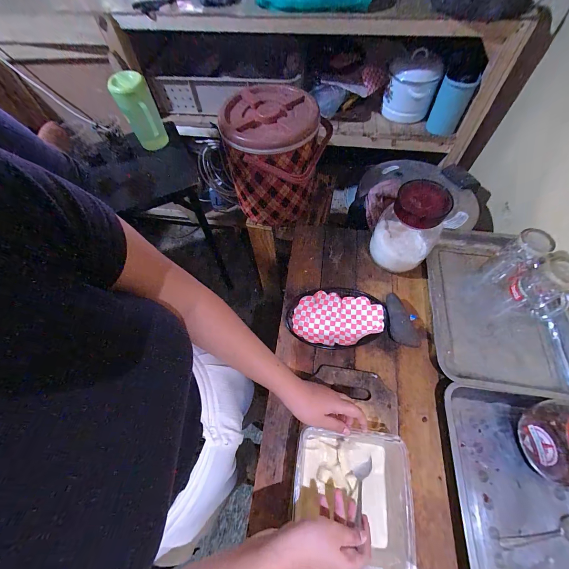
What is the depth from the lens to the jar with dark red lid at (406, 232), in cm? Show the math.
Opposite edges: (433, 181), (386, 270)
Physical span across the line of sight: about 21.7 cm
Span in the image = sqrt((433 - 386)^2 + (270 - 181)^2) = 101 px
Focal length: about 270 px
Distance = focal length * physical span / span in the image = 270 * 21.7 / 101 = 58.0 cm
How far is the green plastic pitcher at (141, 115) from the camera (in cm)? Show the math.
Opposite edges: (118, 71), (163, 147)
Physical span across the line of sight: about 27.3 cm
Span in the image = sqrt((163 - 118)^2 + (147 - 71)^2) = 88 px
Distance = focal length * physical span / span in the image = 270 * 27.3 / 88 = 83.8 cm
